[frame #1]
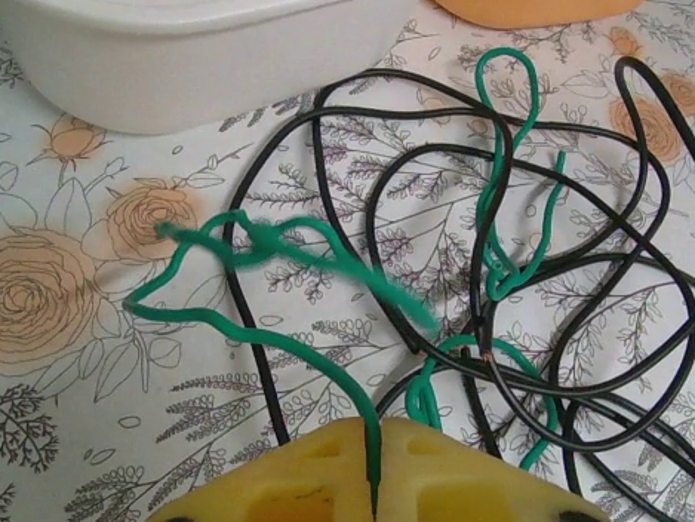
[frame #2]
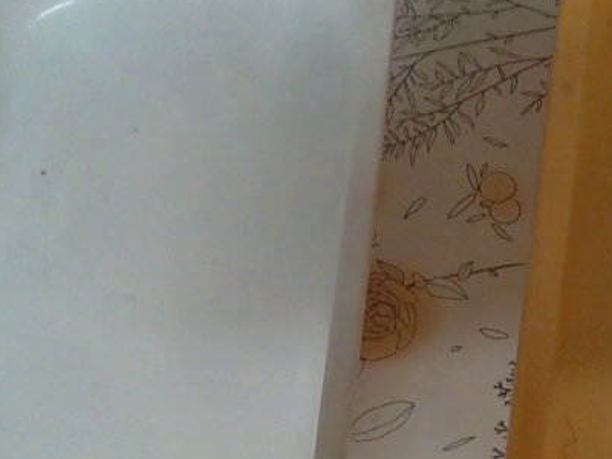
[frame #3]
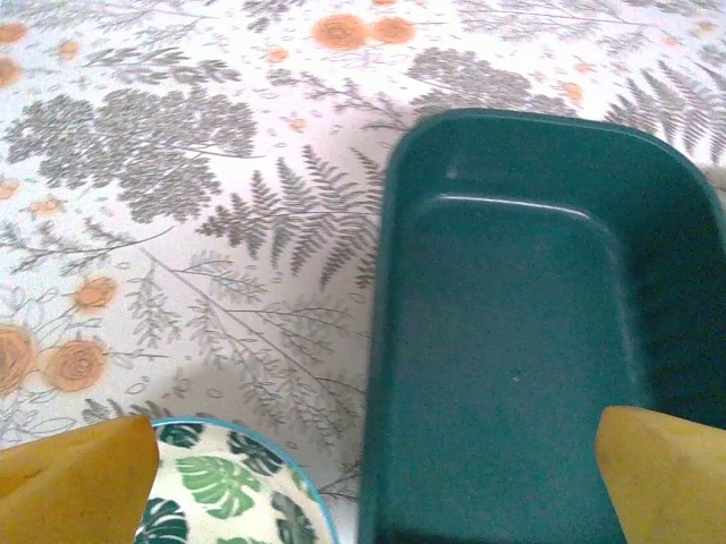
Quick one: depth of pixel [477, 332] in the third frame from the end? 17.7 cm.
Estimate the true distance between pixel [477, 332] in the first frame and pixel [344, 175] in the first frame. 7.3 cm.
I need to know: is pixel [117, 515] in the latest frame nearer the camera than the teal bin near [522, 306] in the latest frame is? Yep.
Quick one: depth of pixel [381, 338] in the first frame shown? 18.4 cm.
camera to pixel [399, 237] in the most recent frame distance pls 26.4 cm.
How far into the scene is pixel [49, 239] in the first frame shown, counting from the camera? 17.1 cm.
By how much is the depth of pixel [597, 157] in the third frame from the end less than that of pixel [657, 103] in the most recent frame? 8.0 cm.
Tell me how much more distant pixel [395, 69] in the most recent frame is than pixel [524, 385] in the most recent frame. 8.5 cm.
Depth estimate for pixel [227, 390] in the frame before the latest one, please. 17.5 cm.
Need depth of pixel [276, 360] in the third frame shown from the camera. 23.3 cm.
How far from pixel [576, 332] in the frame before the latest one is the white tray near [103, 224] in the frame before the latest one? 14.8 cm.
